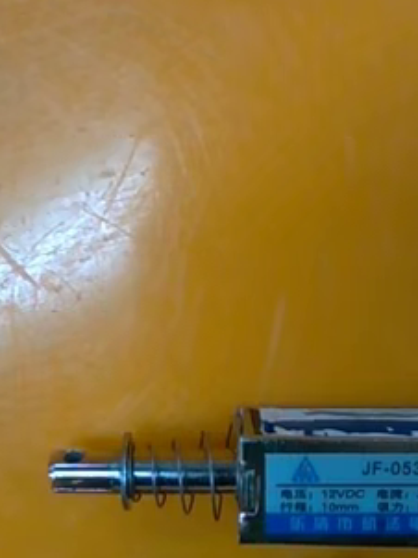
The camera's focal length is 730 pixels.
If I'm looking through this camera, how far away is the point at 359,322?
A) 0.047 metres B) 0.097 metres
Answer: B
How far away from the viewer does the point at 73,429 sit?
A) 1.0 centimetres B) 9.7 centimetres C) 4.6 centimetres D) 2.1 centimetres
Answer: B
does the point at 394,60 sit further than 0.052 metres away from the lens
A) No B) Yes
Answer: B
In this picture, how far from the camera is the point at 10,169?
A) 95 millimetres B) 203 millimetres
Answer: A
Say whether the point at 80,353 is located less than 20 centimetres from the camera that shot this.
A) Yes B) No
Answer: A
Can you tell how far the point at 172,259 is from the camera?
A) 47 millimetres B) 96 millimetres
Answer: B
